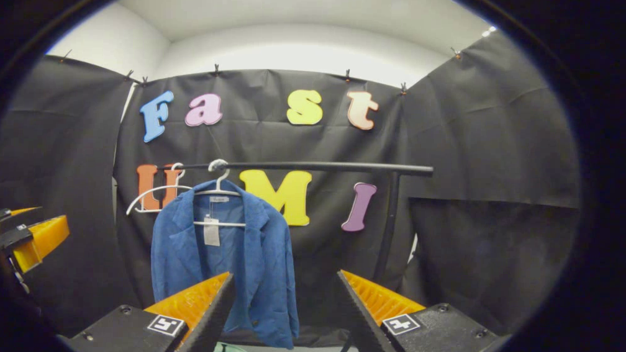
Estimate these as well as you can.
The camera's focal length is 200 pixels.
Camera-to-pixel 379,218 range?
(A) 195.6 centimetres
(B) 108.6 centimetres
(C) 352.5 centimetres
B

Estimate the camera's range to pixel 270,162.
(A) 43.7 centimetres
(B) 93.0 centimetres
A

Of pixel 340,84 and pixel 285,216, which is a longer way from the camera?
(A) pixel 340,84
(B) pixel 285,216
A

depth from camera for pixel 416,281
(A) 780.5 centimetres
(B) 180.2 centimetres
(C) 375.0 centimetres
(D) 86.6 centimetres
D

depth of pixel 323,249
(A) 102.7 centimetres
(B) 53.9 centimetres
A

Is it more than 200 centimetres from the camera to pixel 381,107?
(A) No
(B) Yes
A

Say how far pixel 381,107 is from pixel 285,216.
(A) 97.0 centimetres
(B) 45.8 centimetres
A

